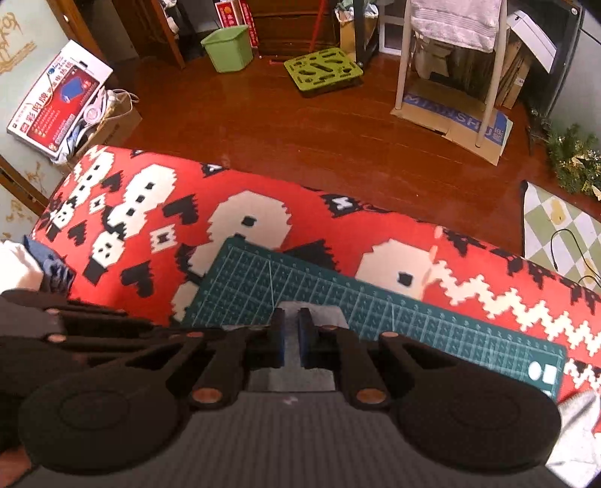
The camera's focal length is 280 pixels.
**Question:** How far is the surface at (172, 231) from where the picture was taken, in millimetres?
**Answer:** 236 mm

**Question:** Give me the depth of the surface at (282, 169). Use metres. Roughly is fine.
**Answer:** 0.95 m

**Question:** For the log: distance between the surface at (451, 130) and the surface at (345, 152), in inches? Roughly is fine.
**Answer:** 18 in

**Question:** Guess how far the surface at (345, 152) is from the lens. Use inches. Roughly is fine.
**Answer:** 37 in

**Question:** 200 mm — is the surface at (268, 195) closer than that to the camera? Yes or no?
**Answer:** no

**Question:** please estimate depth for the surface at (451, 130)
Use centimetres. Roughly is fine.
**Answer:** 89 cm

